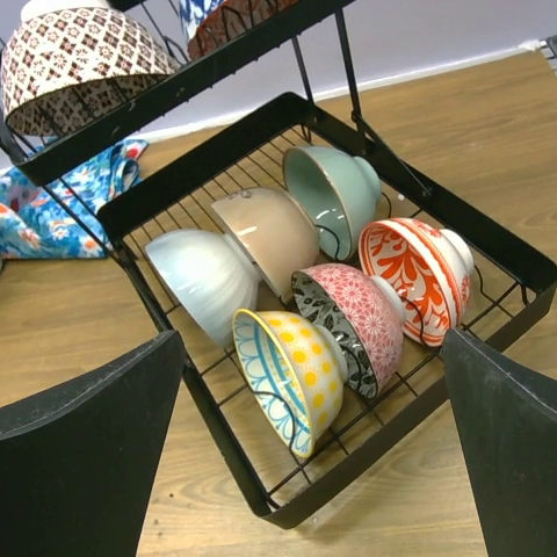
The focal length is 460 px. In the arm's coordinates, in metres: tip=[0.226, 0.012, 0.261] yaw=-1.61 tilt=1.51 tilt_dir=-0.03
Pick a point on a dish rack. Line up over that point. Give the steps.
Dish rack: at (283, 486)
Where the gripper would land: (399, 497)
Offset right in the image ≈ -0.093 m
Offset up in the image ≈ 0.012 m
Image right, in the arm's axes = (cos(yaw), sin(yaw)) = (cos(-1.61), sin(-1.61)) = (-0.039, -0.999)
Image up, in the arm's axes = (-sin(yaw), cos(yaw)) = (0.999, -0.039)
Move = offset right × image right + offset up × image up = -0.093 × (-0.039, -0.999) + 0.012 × (0.999, -0.039) = (0.016, 0.092) m
New position = tip + move = (0.226, 0.012) + (0.016, 0.092) = (0.242, 0.104) m
Length of the move = √(0.016² + 0.092²) = 0.093 m
Lined up before moving (within 0.02 m)? 0.093 ≥ 0.02, so no
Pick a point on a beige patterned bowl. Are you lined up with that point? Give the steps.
Beige patterned bowl: at (74, 63)
Where the gripper would land: (399, 497)
Offset right in the image ≈ -0.127 m
Offset up in the image ≈ 0.171 m
Image right, in the arm's axes = (cos(yaw), sin(yaw)) = (cos(-1.61), sin(-1.61)) = (-0.039, -0.999)
Image up, in the arm's axes = (-sin(yaw), cos(yaw)) = (0.999, -0.039)
Move = offset right × image right + offset up × image up = -0.127 × (-0.039, -0.999) + 0.171 × (0.999, -0.039) = (0.176, 0.120) m
New position = tip + move = (0.226, 0.012) + (0.176, 0.120) = (0.402, 0.132) m
Length of the move = √(0.176² + 0.120²) = 0.213 m
Lined up (within 0.02 m)? 0.213 ≥ 0.02, so no
